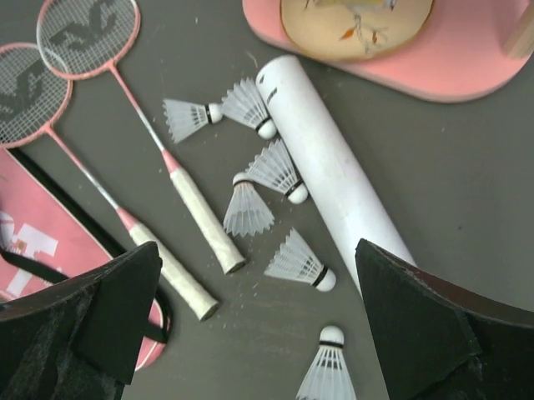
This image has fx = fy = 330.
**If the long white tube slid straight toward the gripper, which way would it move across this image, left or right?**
left

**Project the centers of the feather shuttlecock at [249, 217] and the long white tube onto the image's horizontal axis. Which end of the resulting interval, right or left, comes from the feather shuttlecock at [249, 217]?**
left

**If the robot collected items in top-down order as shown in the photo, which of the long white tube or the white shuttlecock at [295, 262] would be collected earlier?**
the long white tube

